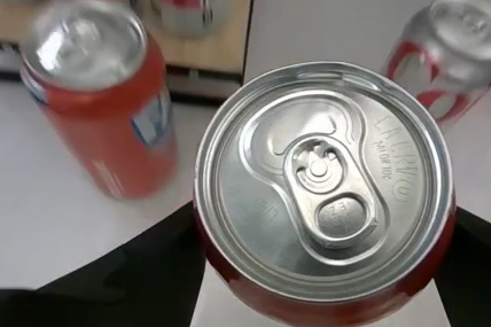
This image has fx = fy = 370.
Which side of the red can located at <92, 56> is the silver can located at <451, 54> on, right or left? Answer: Right
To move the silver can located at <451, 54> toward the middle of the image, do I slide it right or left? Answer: Left
